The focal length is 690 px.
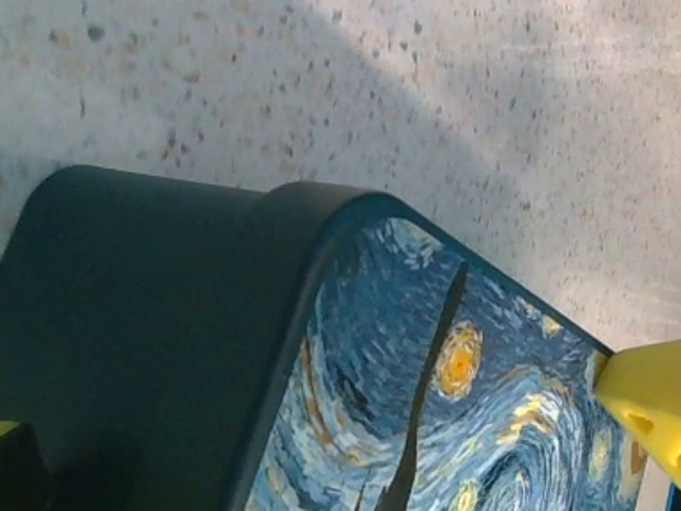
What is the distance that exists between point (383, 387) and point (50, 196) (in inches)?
2.78

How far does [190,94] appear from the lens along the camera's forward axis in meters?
0.15

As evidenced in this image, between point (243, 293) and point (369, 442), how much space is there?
29mm

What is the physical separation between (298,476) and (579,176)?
0.917 ft

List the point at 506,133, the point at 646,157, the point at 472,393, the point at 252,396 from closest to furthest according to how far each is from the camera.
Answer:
the point at 252,396
the point at 472,393
the point at 506,133
the point at 646,157

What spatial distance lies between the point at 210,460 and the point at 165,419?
0.40 inches

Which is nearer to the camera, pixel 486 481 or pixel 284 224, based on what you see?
pixel 284 224

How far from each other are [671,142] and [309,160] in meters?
0.35

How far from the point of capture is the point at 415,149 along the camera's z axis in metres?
0.22

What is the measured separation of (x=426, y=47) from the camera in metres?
0.22

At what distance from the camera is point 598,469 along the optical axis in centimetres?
17.0

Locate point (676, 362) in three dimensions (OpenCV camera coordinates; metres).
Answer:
(0.075, 0.024, 0.152)

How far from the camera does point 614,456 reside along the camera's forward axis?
178mm

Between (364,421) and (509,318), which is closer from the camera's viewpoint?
(364,421)

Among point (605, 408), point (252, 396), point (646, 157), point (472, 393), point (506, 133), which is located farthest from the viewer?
point (646, 157)

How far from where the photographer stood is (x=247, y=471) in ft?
0.27

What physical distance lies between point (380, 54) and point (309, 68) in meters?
0.03

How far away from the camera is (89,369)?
0.10 meters

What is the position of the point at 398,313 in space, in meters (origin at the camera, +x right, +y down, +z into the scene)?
(0.008, 0.008, 0.100)

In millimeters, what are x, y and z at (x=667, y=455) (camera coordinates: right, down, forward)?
(70, 42, 147)

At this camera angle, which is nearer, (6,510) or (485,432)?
(6,510)

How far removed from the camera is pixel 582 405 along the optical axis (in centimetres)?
15.7

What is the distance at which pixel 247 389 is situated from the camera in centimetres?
8.4
